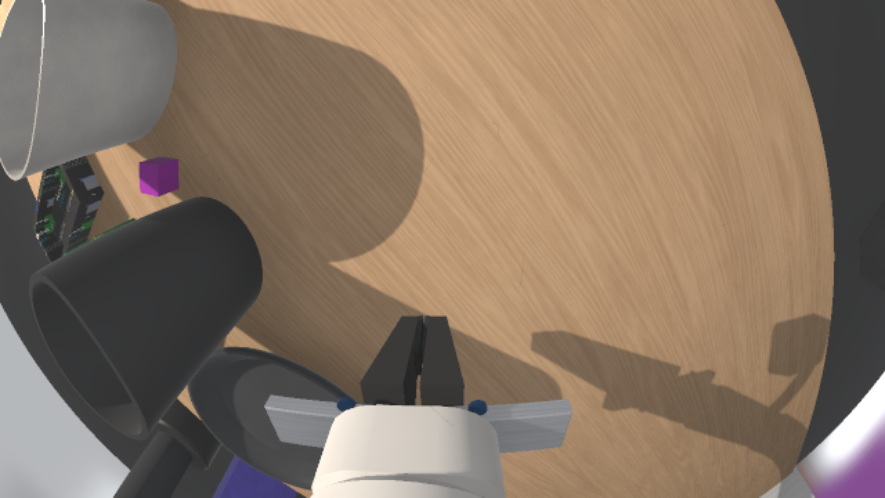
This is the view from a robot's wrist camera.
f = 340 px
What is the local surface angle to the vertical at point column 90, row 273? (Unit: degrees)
0 deg
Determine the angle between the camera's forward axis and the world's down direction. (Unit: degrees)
22 deg
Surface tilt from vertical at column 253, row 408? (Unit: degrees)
90 deg
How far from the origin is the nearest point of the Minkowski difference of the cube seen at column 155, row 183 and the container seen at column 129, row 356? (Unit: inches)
0.3 inches
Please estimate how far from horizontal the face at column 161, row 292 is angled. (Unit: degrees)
89 deg
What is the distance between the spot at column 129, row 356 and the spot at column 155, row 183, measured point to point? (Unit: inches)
4.4 inches
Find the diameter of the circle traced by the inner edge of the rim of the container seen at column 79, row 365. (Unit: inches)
3.0 inches
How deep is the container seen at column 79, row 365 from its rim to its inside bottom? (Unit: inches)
4.1 inches
